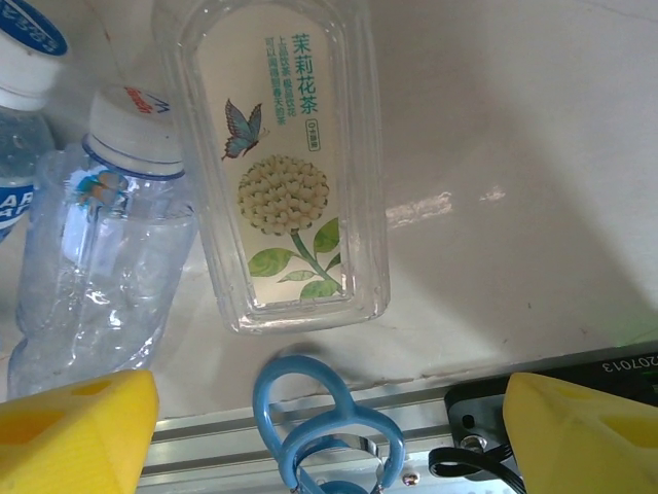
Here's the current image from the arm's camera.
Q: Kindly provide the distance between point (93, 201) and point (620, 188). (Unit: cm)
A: ~19.9cm
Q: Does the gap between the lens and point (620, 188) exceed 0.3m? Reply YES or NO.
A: NO
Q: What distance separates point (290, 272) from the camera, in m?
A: Approximately 0.116m.
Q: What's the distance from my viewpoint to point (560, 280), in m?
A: Close to 0.184m.
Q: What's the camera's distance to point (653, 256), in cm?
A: 17.6cm.
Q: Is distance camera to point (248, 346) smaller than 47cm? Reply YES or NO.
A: YES
